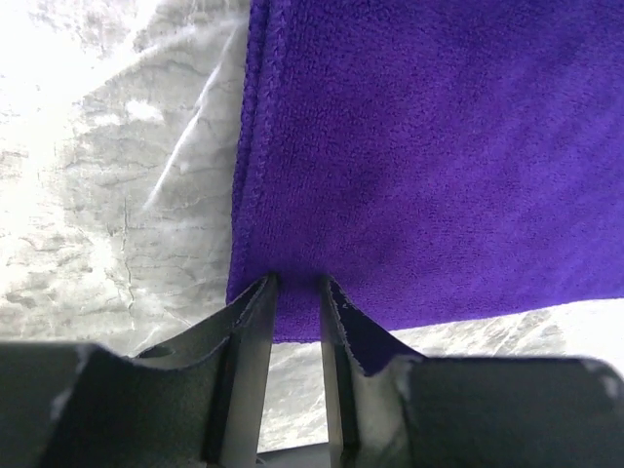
proximity winner the spot at pixel (521, 78) vs the spot at pixel (238, 32): spot at pixel (238, 32)
the spot at pixel (265, 183) camera depth (cm): 12
measured depth of the spot at pixel (306, 205) (cm): 13
the spot at pixel (184, 28) depth (cm): 9
